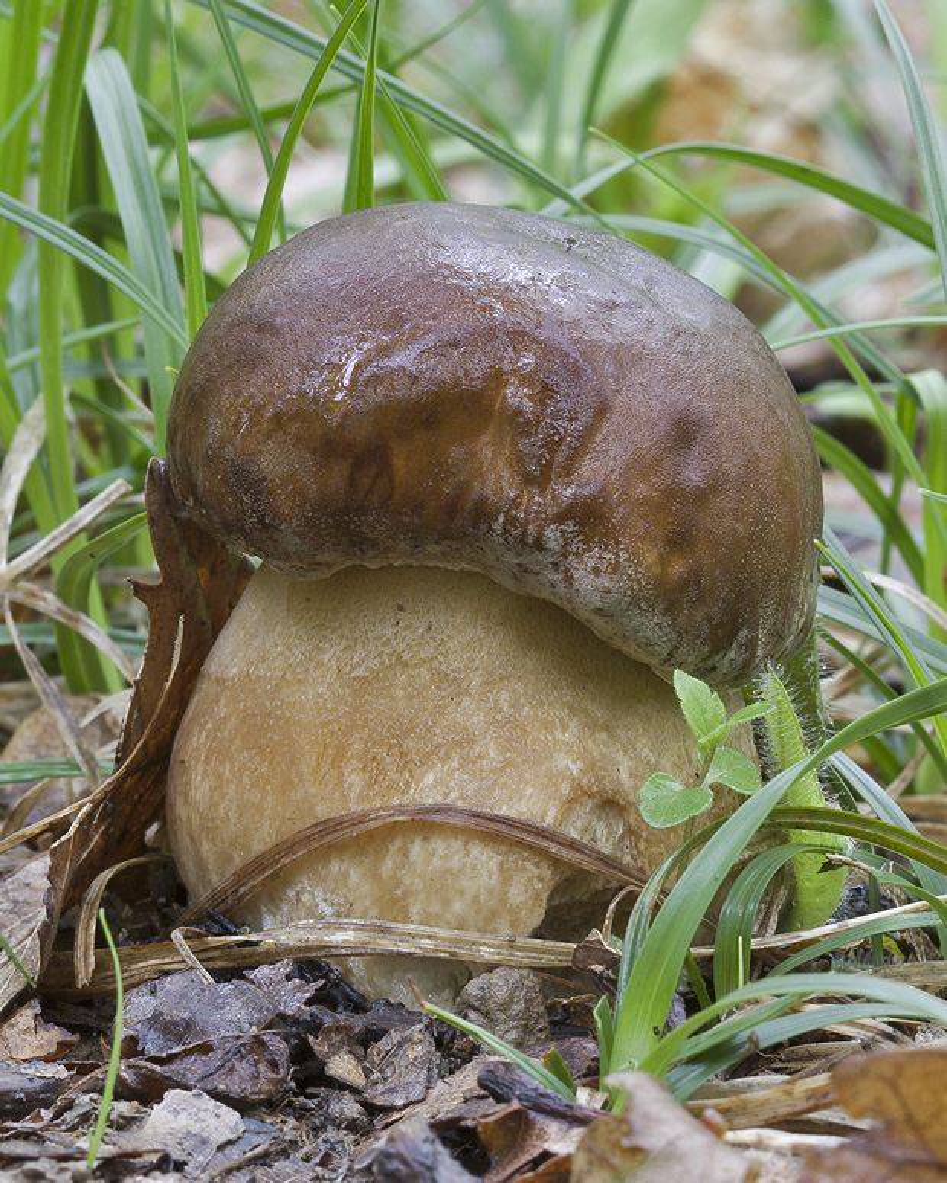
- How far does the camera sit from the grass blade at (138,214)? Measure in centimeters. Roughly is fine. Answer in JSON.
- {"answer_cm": 31}
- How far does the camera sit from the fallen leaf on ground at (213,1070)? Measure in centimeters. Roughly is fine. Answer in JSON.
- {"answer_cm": 22}
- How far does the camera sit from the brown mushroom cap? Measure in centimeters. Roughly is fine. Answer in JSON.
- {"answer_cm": 23}
